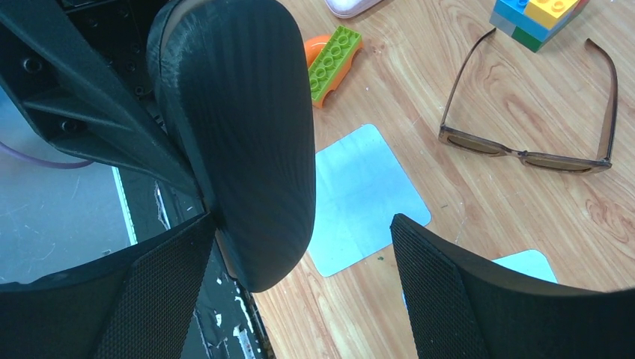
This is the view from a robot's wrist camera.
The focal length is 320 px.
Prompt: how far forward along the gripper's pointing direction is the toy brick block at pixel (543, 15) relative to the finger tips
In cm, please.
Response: 23.8 centimeters

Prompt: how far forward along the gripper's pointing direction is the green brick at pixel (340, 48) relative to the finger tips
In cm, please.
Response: 29.0 centimeters

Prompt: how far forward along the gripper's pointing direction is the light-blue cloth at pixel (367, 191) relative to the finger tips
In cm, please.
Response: 14.6 centimeters

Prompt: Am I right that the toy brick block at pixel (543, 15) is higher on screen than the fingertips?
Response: yes

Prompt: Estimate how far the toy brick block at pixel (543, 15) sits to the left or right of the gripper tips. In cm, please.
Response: 22.6 centimeters to the right

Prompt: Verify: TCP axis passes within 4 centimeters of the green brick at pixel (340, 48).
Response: no

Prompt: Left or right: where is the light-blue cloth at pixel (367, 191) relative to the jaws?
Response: right

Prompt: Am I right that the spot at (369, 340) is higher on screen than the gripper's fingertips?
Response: no

